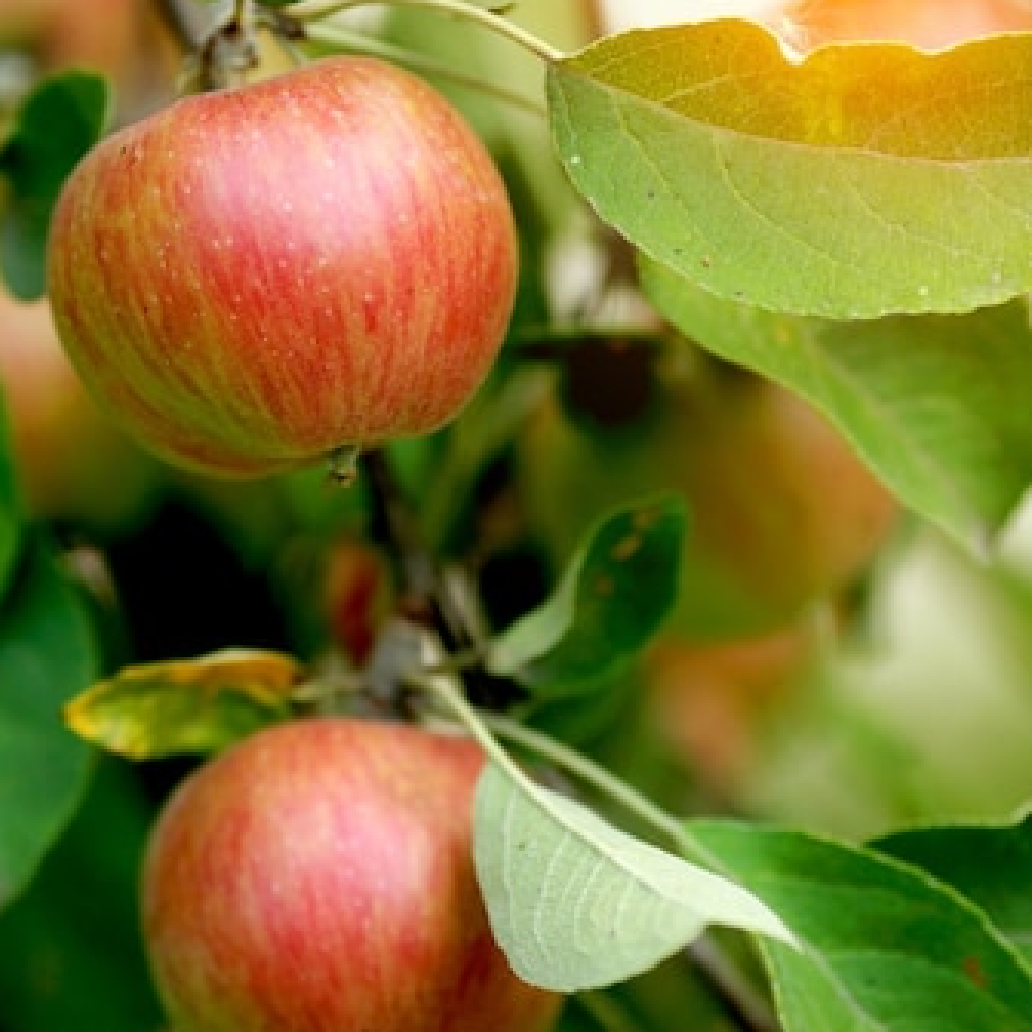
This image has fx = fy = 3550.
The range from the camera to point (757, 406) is 0.665 meters.
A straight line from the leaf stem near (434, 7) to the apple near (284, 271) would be 0.058 meters long.
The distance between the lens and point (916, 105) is 0.516 meters.
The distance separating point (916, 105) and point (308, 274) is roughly 0.092 meters.
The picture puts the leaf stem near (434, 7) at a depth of 0.543 meters.
